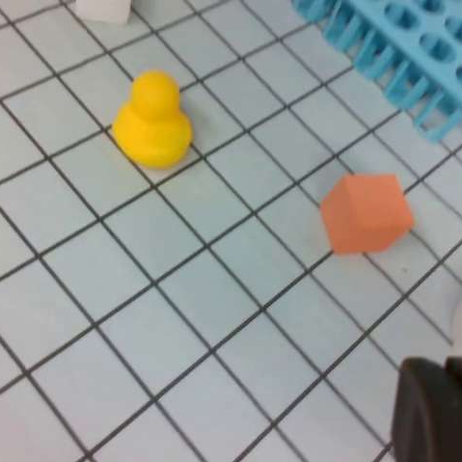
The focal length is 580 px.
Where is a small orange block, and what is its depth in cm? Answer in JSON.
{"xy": [367, 216], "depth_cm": 33.6}
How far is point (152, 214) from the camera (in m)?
0.35
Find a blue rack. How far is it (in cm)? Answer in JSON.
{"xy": [448, 52], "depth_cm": 41.4}
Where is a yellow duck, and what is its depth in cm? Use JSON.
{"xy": [153, 132], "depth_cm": 35.0}
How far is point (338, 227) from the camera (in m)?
0.35
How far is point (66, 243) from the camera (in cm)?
32.8
